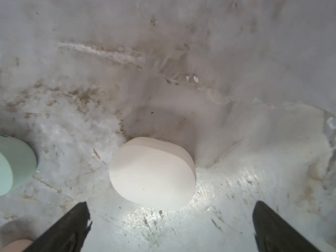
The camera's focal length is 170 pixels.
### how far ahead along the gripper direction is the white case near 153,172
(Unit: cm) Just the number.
1.9

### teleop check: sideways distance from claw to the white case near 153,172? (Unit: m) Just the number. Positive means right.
-0.011

